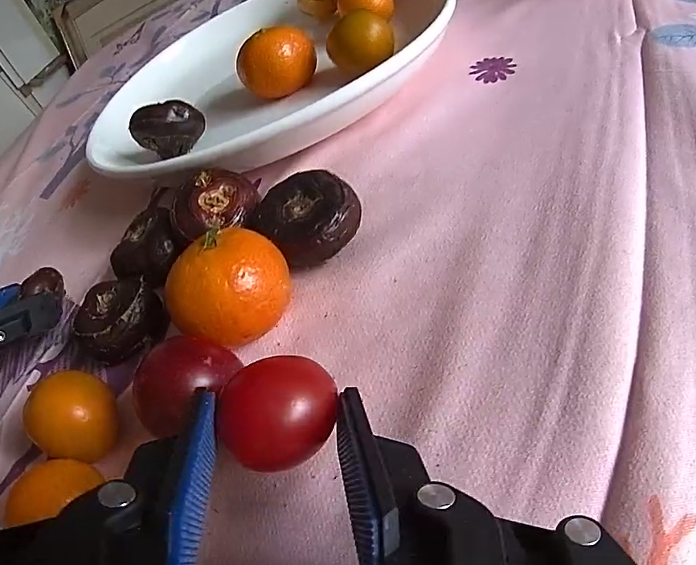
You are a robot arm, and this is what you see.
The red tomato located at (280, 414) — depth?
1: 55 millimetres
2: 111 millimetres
2
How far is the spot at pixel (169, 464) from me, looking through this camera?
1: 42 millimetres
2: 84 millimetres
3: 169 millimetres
2
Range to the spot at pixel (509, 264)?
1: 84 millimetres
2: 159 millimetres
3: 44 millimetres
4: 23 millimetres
2
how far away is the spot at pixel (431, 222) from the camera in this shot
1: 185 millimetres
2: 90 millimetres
1
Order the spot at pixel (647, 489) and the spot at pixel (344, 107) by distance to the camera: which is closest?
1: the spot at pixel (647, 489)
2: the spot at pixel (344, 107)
1
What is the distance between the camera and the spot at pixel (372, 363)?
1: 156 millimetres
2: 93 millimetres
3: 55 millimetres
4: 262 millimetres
1
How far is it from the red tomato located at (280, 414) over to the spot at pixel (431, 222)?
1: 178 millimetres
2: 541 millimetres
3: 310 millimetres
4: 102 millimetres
4
